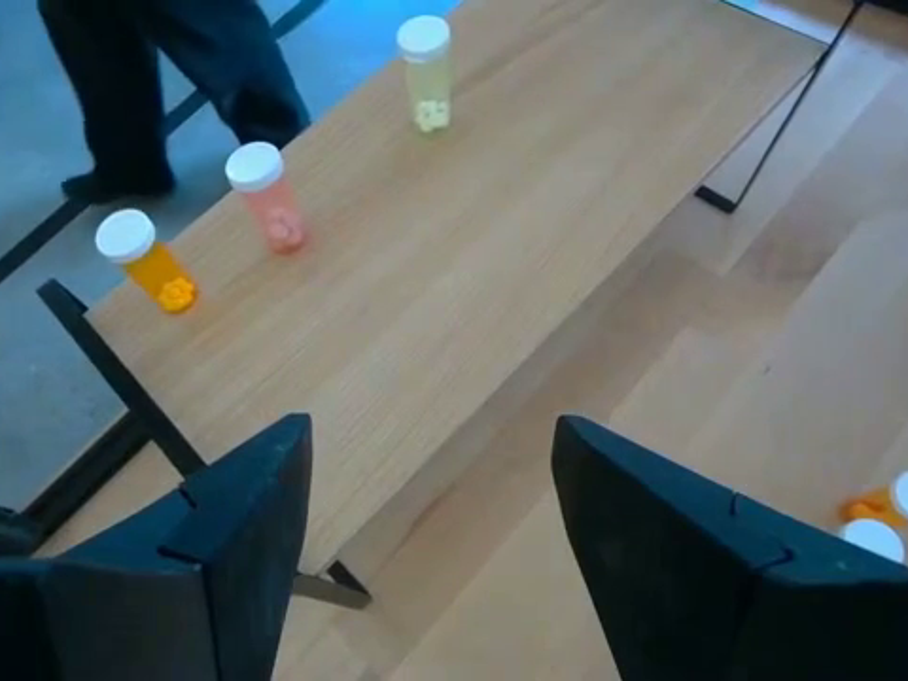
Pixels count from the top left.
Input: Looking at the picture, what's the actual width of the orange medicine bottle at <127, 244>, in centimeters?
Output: 2.2 cm
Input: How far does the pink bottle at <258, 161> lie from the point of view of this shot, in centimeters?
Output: 28.8 cm
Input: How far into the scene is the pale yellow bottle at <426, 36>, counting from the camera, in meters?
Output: 0.307 m
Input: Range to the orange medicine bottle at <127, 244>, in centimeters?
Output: 28.1 cm
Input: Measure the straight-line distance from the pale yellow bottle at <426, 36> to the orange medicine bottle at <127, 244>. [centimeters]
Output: 17.9 cm
